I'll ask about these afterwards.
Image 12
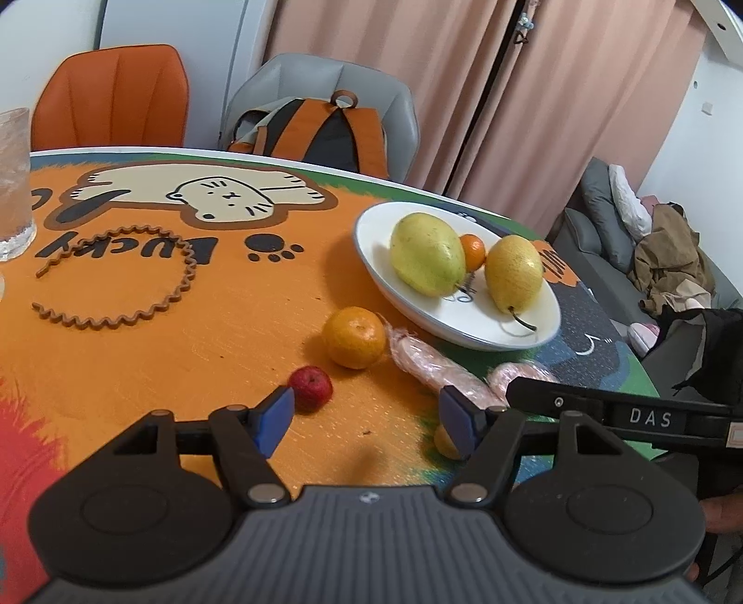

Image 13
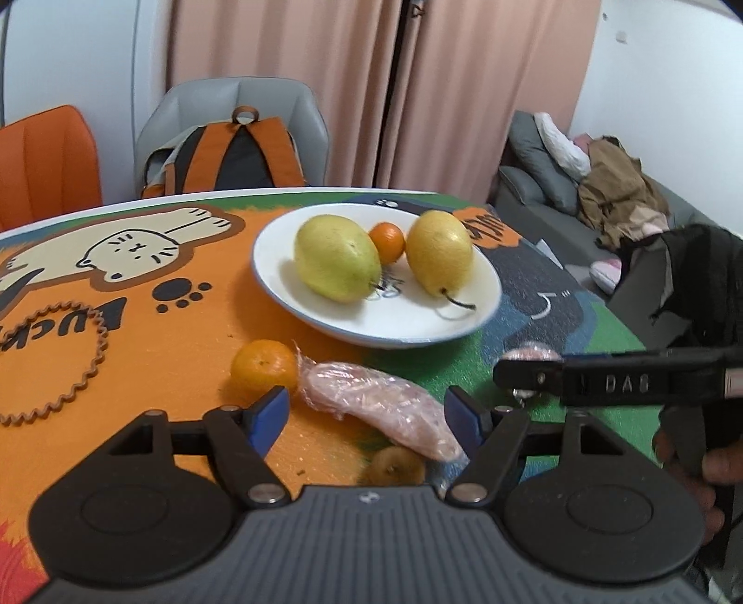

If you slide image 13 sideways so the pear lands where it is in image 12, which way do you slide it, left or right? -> Right
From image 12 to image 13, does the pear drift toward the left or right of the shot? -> Left
